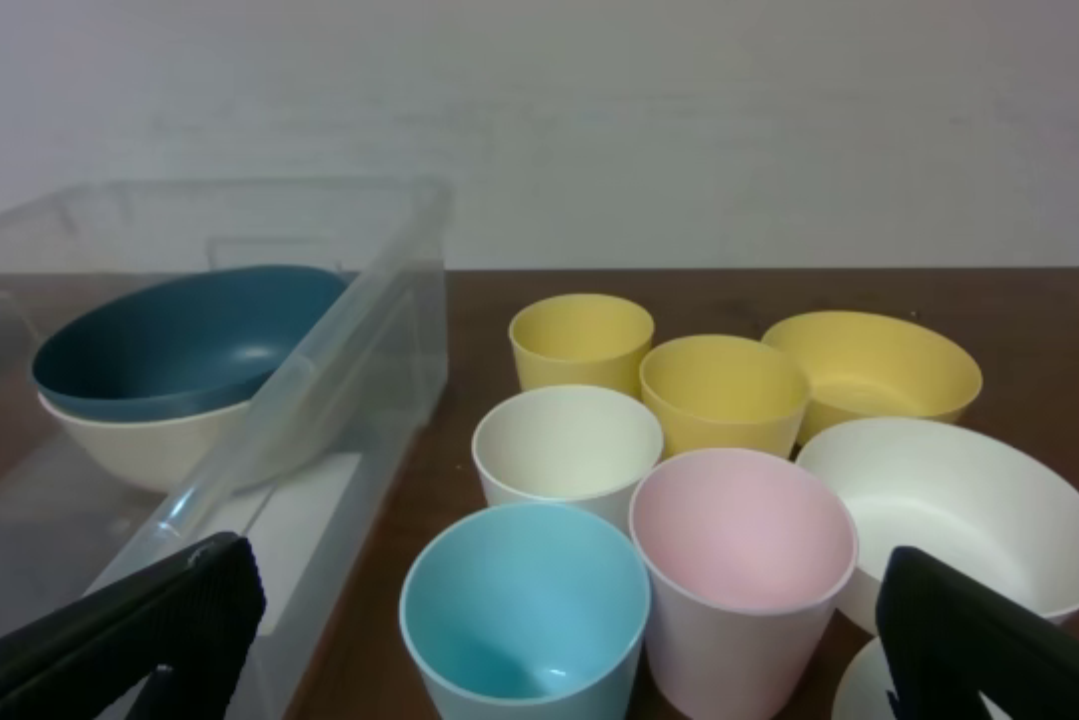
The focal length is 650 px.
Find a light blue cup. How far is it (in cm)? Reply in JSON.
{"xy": [528, 581], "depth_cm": 24.4}
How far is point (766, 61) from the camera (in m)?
0.519
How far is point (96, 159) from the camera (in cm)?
60.2
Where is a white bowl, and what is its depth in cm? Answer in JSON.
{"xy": [946, 493], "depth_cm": 32.2}
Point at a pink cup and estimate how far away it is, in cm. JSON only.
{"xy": [746, 541], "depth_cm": 26.1}
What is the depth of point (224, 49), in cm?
54.1
